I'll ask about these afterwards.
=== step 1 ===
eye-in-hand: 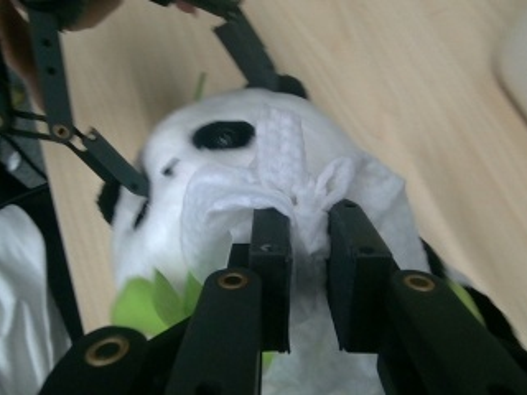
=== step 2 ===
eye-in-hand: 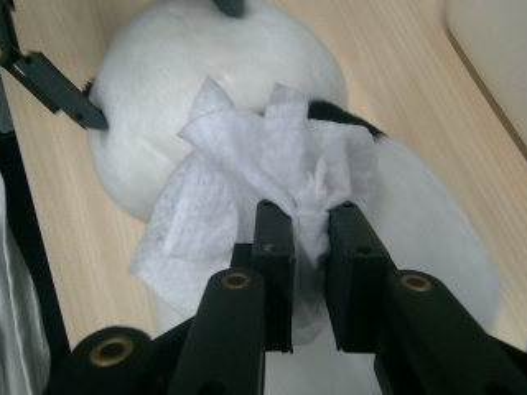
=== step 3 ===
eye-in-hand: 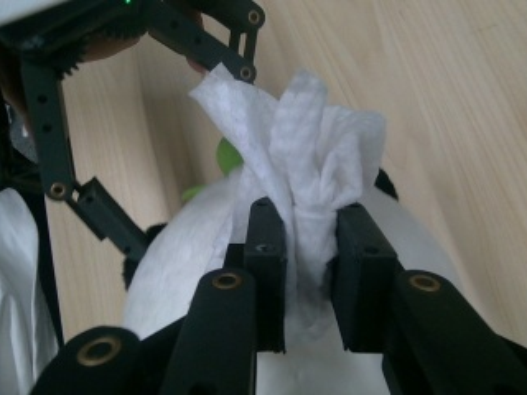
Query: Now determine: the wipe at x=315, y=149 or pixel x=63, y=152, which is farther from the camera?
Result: Pixel x=63, y=152 is the more distant one.
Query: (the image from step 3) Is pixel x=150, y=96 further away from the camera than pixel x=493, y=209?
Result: Yes
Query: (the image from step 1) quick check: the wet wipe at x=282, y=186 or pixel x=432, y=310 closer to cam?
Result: Looks like pixel x=432, y=310.
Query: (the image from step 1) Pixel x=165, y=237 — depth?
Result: Close to 135 millimetres.
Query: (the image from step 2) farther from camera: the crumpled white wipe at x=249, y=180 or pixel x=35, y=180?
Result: Pixel x=35, y=180 is the farther one.
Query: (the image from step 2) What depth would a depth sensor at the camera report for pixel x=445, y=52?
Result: Roughly 272 millimetres from the viewpoint.
